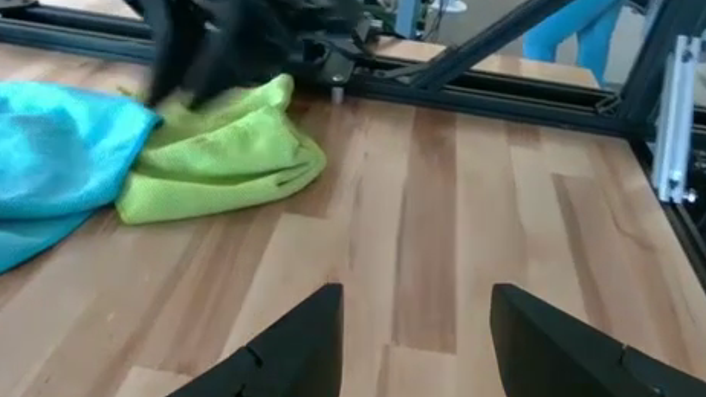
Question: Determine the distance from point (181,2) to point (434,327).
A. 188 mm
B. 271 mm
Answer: B.

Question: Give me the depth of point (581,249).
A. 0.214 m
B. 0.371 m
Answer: B.

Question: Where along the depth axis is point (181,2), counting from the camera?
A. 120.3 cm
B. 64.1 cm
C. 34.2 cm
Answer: C.

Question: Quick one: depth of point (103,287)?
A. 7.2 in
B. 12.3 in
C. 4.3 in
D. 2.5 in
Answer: B.

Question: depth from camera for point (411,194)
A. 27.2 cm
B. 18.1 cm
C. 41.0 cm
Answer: C.

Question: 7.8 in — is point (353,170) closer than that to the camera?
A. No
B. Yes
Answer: A.

